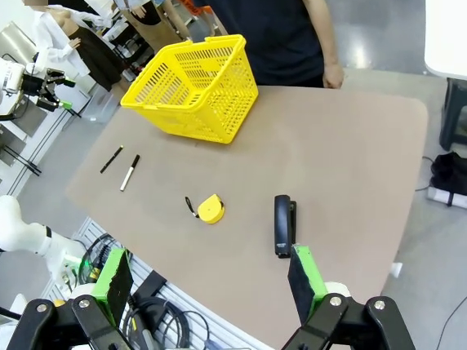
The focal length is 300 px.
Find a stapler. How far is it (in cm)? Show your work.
Position in the image: (283, 223)
Endpoints: (285, 195), (285, 258)
Size in the image = 258 − 195 = 63 px
True size ≈ 12.0 cm
Distance from the camera = focal length × true size ÷ size in the image = 300 × 12.0 ÷ 63 = 57.1 cm
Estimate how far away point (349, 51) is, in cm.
202.6
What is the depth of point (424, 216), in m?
1.173
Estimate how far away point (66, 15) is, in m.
2.149
